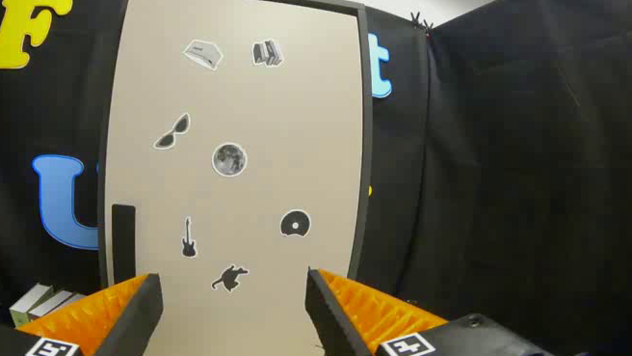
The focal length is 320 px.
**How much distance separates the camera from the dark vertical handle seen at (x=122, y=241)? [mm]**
Its depth is about 343 mm.

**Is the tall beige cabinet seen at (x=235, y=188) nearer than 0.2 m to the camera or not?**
no

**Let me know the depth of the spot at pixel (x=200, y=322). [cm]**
Depth: 39.1 cm.

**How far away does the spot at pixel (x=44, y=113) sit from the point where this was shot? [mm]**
I'd estimate 651 mm.

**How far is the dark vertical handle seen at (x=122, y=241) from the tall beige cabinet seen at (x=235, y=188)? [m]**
Just about 0.170 m.

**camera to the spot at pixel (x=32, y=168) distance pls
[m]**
0.648 m.

